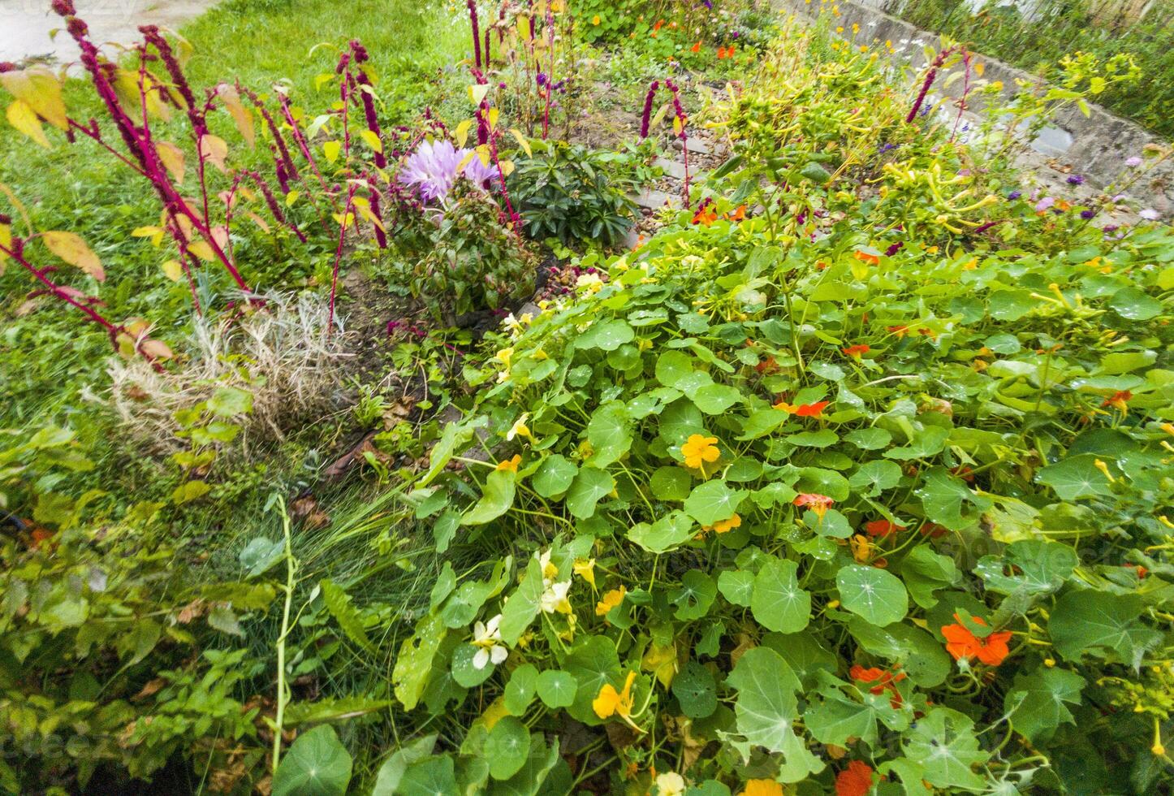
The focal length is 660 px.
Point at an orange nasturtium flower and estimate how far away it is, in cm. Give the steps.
Location: (974, 643)
Edge pixels: (942, 634), (1008, 651)
Size in pixels = √((1008 - 942)² + (651 - 634)²) = 68 px
Physical size ≈ 5.4 cm
Depth = focal length · physical size / size in pixels = 660 · 5.4 / 68 = 52.4 cm
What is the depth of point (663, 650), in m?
0.591
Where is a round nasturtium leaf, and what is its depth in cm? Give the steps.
Location: (779, 598)
Edge pixels: (769, 561), (790, 632)
Size in pixels = √((790 - 769)² + (632 - 561)²) = 74 px
Physical size ≈ 6.1 cm
Depth = focal length · physical size / size in pixels = 660 · 6.1 / 74 = 54.4 cm
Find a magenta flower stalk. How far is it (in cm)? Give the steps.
Location: (339, 257)
Edge pixels: (326, 336), (352, 182)
Size in pixels = √((352 - 326)² + (336 - 182)²) = 156 px
Physical size ≈ 22.8 cm
Depth = focal length · physical size / size in pixels = 660 · 22.8 / 156 = 96.5 cm
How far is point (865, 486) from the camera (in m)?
0.598
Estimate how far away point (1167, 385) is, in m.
0.580
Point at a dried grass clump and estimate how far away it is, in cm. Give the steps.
Location: (247, 364)
Edge pixels: (115, 408), (345, 340)
Size in pixels = √((345 - 115)² + (408 - 340)²) = 240 px
Physical size ≈ 31.7 cm
Depth = focal length · physical size / size in pixels = 660 · 31.7 / 240 = 87.2 cm
